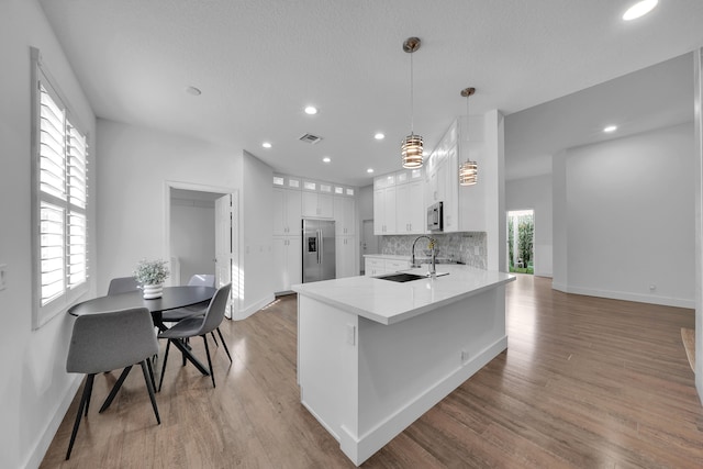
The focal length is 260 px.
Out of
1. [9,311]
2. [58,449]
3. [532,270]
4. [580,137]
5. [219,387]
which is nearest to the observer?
[9,311]

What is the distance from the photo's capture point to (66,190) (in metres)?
2.10

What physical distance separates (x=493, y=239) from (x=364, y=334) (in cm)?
219

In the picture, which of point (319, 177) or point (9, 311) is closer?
point (9, 311)

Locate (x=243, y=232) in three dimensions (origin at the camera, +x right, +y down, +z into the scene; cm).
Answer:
(-179, -4, 423)

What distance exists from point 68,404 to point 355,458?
2.32 meters

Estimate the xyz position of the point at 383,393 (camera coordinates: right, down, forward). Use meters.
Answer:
(0.21, 1.01, 1.62)

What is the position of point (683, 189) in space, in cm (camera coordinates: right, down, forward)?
(537, -73, 413)

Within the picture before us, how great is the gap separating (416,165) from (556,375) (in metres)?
2.30

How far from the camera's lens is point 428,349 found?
1914mm

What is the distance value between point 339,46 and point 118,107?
8.76 feet

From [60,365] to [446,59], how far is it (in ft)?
12.6

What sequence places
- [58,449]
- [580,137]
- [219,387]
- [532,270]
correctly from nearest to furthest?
[58,449] < [219,387] < [580,137] < [532,270]

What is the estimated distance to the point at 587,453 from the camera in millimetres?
1511

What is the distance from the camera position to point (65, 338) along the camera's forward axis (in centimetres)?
202

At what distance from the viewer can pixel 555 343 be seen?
300 cm

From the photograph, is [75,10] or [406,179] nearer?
[75,10]

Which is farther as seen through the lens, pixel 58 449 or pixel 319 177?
pixel 319 177

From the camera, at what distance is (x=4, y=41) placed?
132cm

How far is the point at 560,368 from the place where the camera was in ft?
8.05

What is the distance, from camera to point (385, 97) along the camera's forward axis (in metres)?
2.69

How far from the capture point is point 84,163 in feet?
8.39

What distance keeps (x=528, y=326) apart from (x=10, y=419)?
4755mm
